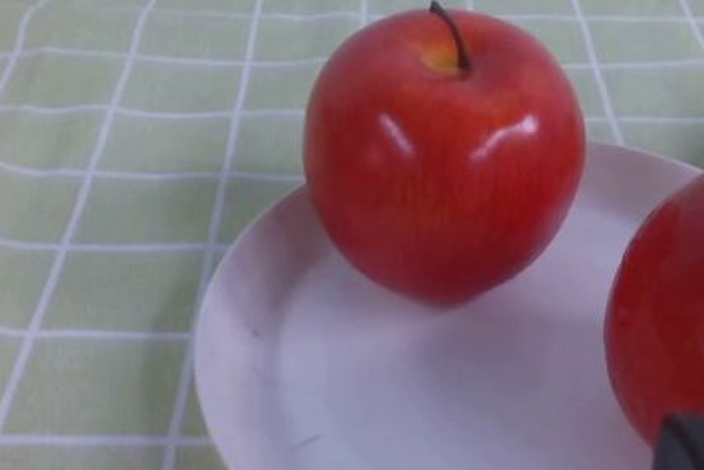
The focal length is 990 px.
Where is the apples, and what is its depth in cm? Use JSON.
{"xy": [442, 149], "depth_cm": 25.4}
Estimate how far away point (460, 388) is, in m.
0.280
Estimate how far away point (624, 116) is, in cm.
38.8
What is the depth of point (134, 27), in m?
0.444
